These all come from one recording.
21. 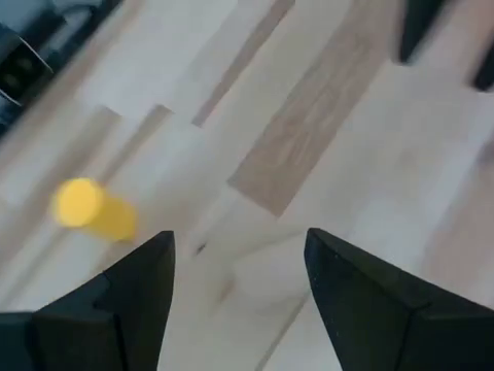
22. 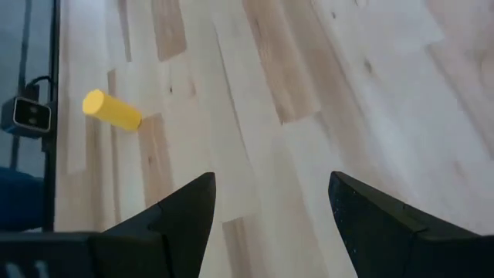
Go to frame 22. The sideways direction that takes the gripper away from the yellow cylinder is right.
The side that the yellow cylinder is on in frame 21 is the left.
